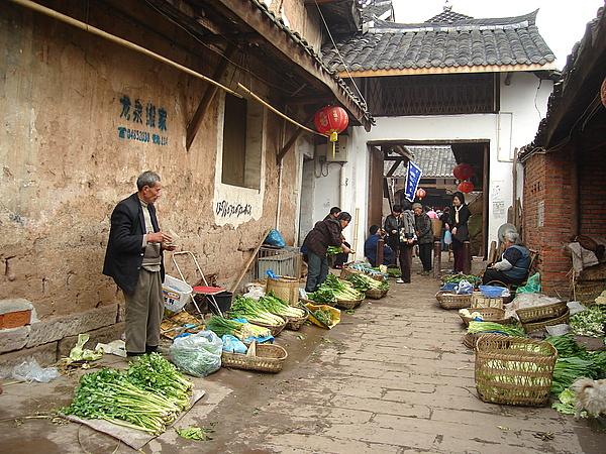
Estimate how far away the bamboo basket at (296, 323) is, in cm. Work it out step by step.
Opposite edges: (286, 325), (305, 322)
Real span ≈ 26.8 cm
Span in pixels = √((305 - 286)² + (325 - 322)²) = 19 px
Focal length ≈ 530 px
Distance = focal length × real span / span in pixels = 530 × 26.8 / 19 = 747.6 cm
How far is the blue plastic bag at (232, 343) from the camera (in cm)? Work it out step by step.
Opposite edges: (222, 342), (247, 346)
Real span ≈ 25.6 cm
Span in pixels = √((247 - 222)² + (346 - 342)²) = 25 px
Distance = focal length × real span / span in pixels = 530 × 25.6 / 25 = 542.7 cm
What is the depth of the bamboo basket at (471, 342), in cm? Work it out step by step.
Opposite edges: (463, 336), (481, 336)
Real span ≈ 21.9 cm
Span in pixels = 481 - 463 = 18 px
Distance = focal length × real span / span in pixels = 530 × 21.9 / 18 = 644.8 cm
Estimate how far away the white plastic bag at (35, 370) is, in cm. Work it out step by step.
Opposite edges: (12, 370), (59, 375)
Real span ≈ 39.6 cm
Span in pixels = √((59 - 12)² + (375 - 370)²) = 47 px
Distance = focal length × real span / span in pixels = 530 × 39.6 / 47 = 446.6 cm
